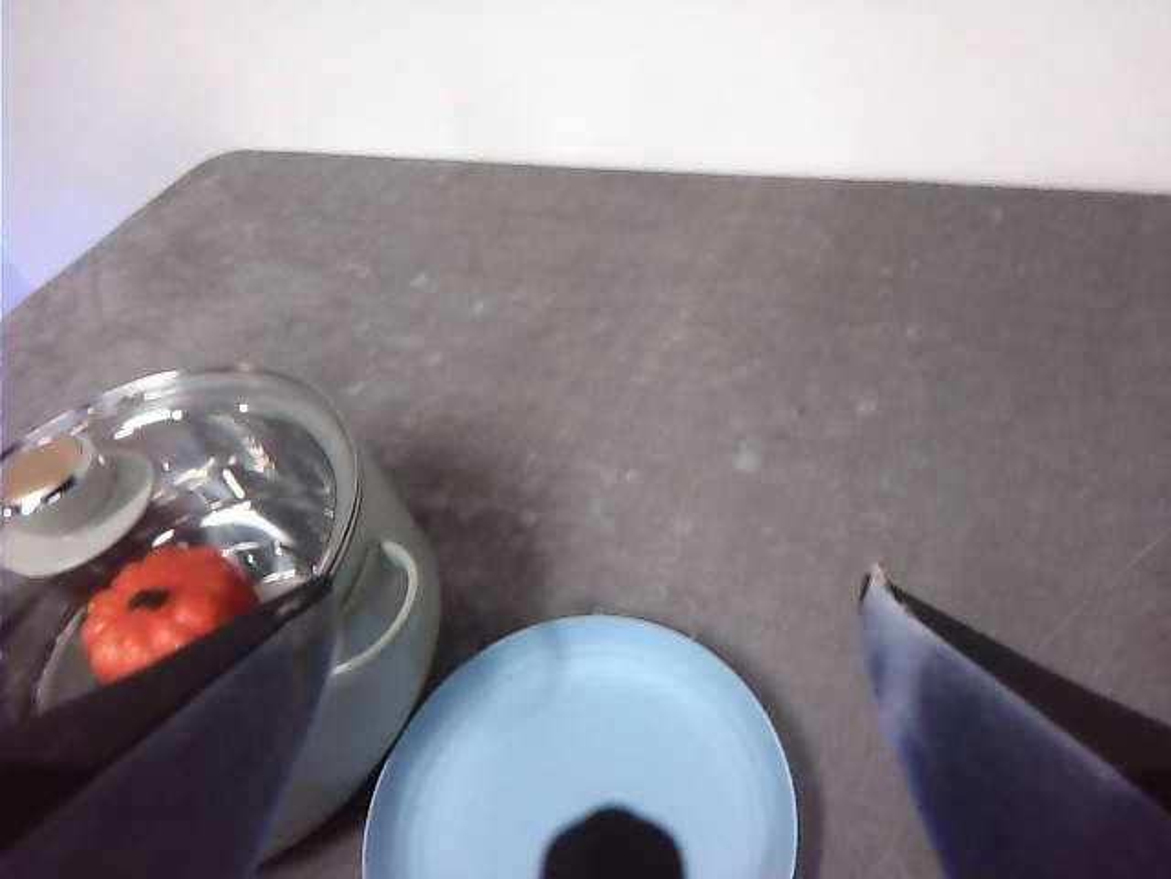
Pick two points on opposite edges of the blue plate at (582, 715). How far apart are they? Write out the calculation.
Real span ≈ 19.0 cm
Opposite edges: (396, 747), (782, 747)
Apparent span = 782 − 396 = 386 px
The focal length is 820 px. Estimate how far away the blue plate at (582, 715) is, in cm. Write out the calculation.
Depth = focal length × real span ÷ apparent span = 820 × 19.0 ÷ 386 = 40.4 cm
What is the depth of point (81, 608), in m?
0.47
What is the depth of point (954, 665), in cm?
10.2
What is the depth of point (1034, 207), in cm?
64.9
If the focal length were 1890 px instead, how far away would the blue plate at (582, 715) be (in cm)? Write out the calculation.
Depth = focal length × real span ÷ apparent span = 1890 × 19.0 ÷ 386 = 93.0 cm
